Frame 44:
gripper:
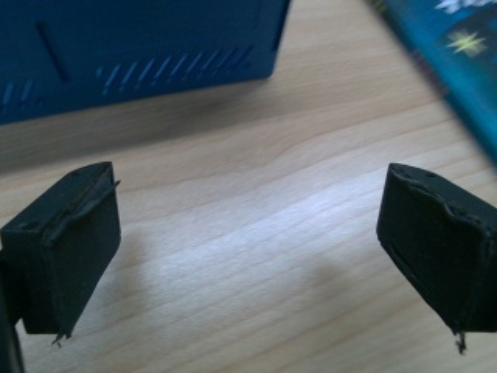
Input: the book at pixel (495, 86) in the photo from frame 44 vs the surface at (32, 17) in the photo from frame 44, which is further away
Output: My answer is the book at pixel (495, 86) in the photo from frame 44.
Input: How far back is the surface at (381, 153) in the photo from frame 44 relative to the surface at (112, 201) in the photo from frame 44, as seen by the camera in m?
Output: 0.060m, approximately.
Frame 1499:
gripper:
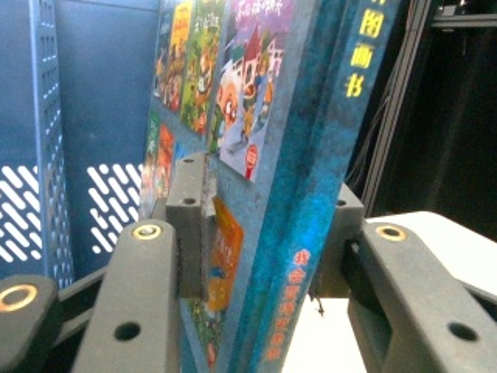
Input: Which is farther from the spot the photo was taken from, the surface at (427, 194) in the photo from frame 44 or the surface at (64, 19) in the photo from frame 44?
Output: It would be the surface at (64, 19) in the photo from frame 44.
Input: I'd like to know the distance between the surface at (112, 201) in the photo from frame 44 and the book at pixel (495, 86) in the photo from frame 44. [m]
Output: About 0.179m.
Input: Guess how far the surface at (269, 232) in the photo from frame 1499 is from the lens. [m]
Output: Depth: 0.073m.
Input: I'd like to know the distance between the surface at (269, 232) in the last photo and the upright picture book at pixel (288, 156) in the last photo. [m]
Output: Around 0.017m.
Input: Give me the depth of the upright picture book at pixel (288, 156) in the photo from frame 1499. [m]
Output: Its depth is about 0.068m.
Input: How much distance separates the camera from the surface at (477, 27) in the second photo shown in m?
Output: I'd say 1.175m.
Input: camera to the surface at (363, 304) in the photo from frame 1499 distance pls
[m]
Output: It's roughly 0.079m from the lens.
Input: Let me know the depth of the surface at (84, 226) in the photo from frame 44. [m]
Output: Close to 0.071m.
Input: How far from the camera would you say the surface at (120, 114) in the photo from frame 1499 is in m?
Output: 0.266m from the camera.
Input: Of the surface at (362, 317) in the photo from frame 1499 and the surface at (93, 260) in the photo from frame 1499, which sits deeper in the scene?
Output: That's the surface at (93, 260) in the photo from frame 1499.
